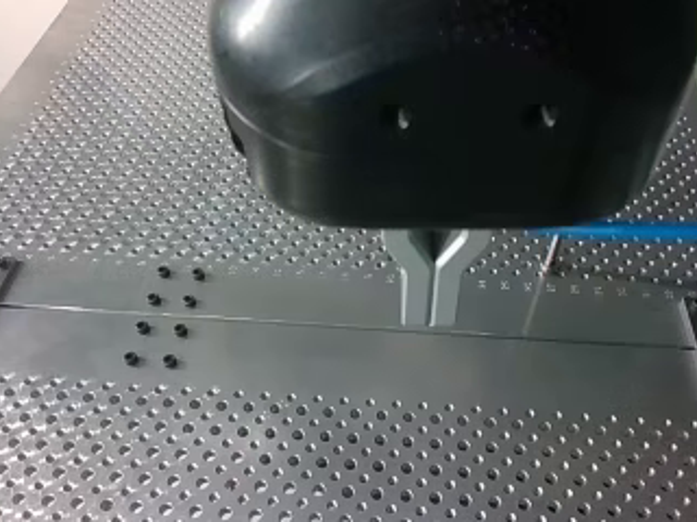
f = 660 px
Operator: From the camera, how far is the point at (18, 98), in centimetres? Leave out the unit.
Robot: 76.1
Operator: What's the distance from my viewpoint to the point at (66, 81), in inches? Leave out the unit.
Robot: 30.8
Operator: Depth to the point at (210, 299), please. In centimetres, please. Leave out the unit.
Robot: 56.6
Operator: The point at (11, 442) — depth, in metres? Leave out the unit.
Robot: 0.483
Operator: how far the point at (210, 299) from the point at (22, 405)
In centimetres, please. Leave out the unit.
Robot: 15.9
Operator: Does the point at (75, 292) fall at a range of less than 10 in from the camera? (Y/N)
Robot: N
